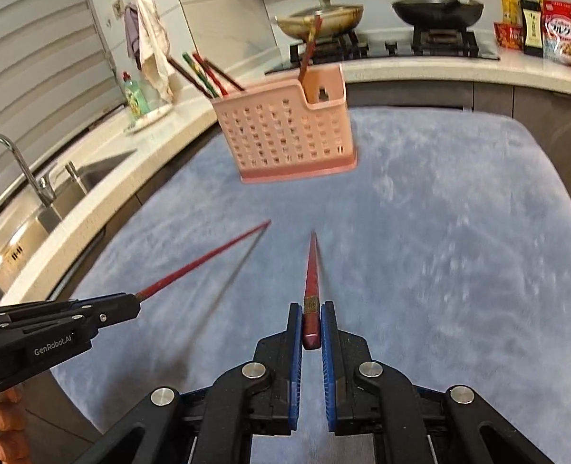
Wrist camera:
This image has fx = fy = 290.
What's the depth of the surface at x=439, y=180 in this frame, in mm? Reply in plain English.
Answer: The surface at x=439, y=180 appears at a camera distance of 341mm.
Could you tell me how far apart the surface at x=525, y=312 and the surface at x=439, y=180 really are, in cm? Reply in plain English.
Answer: The surface at x=525, y=312 and the surface at x=439, y=180 sit about 20.9cm from each other.
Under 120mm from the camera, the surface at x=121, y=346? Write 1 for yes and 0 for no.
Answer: 0
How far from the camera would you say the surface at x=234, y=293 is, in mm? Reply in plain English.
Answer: The surface at x=234, y=293 lies at roughly 301mm from the camera.
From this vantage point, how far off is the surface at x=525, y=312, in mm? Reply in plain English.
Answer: The surface at x=525, y=312 lies at roughly 184mm from the camera.
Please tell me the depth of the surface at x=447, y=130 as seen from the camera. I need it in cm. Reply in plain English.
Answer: The range from the camera to the surface at x=447, y=130 is 43.4cm.
